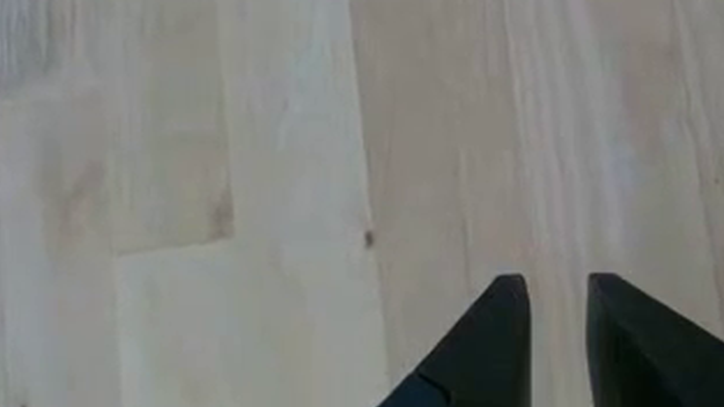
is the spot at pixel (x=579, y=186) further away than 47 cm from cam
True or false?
false
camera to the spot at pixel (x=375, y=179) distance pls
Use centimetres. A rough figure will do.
Around 22 cm.
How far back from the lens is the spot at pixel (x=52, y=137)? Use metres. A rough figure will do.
Close to 0.27 m.
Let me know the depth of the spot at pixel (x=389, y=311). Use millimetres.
Roughly 220 mm from the viewpoint.
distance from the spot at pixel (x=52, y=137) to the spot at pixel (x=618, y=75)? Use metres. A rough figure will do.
Around 0.19 m, point to point.
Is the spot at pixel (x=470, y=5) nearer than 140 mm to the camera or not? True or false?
false
